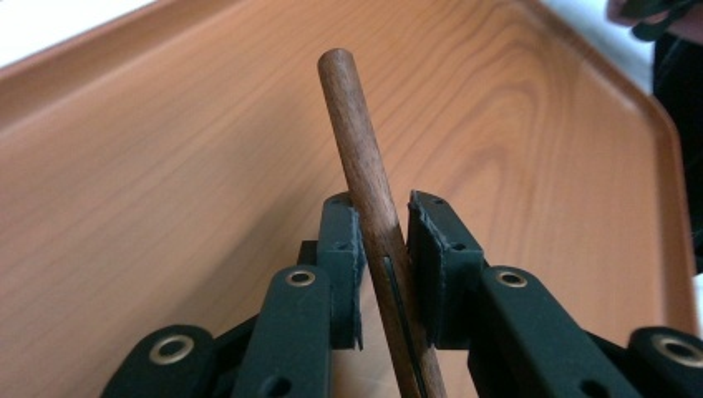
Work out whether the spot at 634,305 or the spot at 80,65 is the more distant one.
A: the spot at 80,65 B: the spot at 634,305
B
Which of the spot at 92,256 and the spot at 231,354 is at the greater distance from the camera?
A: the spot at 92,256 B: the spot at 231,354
A
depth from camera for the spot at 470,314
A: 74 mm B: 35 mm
A
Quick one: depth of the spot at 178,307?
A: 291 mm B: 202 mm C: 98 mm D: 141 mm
C
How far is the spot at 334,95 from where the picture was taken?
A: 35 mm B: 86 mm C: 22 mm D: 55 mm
B
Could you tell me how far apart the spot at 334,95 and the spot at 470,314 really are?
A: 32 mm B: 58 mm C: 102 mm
B
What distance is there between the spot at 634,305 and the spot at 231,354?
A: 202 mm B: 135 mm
A
